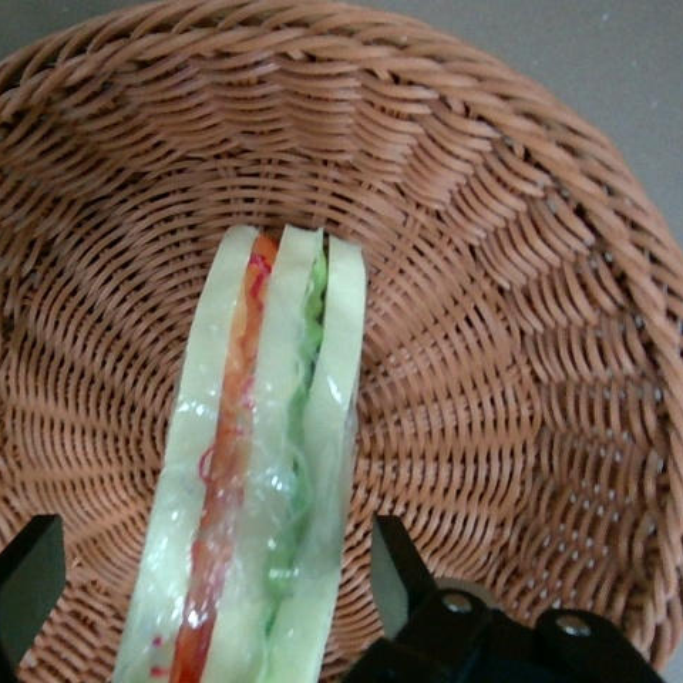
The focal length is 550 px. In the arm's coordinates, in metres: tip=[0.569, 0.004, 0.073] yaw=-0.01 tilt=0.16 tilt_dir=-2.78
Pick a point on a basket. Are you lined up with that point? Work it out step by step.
Basket: pixel (535, 406)
Spot straight below the gripper: (221, 525)
Gap right in the image ≈ 0.104 m
Gap up in the image ≈ 0.021 m
Image right, in the arm's axes = (cos(yaw), sin(yaw)) = (cos(-0.01), sin(-0.01)) = (1.000, -0.010)
Image up, in the arm's axes = (-sin(yaw), cos(yaw)) = (0.010, 1.000)
Move = gap right × image right + gap up × image up = 0.104 × (1.000, -0.010) + 0.021 × (0.010, 1.000) = (0.104, 0.020) m
Goal = tip + move = (0.569, 0.004) + (0.104, 0.020) = (0.673, 0.024) m
Length of the move = √(0.104² + 0.020²) = 0.106 m
Lined up (within 0.02 m)? 0.106 ≥ 0.02, so no
